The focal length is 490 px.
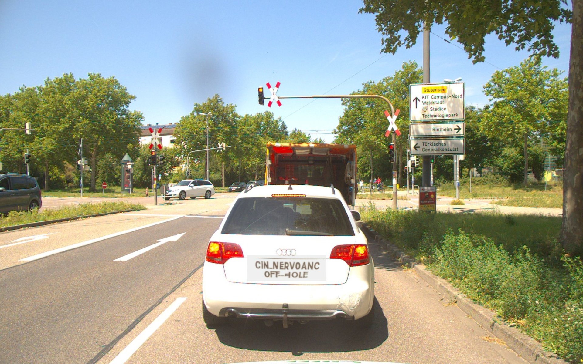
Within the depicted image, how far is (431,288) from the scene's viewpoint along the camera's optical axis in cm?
721

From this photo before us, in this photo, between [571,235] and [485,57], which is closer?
[571,235]

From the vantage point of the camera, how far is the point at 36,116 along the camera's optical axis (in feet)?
239

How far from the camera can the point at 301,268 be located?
4.41 m

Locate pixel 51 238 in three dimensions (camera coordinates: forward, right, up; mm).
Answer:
(12637, -6310, -1462)

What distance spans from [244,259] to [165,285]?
3.02 meters

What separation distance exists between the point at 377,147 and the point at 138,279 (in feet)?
212

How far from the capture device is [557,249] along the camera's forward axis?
7784 mm

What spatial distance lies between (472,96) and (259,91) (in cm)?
1126

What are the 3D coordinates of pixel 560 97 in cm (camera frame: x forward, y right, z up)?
(4836, 2612, 768)

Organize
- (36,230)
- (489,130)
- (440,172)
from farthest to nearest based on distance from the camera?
1. (440,172)
2. (489,130)
3. (36,230)

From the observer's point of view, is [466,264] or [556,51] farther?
[556,51]

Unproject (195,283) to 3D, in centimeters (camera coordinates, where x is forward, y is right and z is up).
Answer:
(716, -148, -145)

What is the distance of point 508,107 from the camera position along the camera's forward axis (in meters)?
50.2

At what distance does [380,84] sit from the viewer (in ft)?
200

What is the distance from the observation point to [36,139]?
71.0 meters

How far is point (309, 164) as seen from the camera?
15077mm

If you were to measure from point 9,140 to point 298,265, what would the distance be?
8323 cm

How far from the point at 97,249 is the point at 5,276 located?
9.82 ft

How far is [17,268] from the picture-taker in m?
8.34

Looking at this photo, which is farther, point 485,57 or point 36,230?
point 36,230

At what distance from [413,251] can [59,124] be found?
2607 inches

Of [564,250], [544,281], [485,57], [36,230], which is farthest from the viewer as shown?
[36,230]
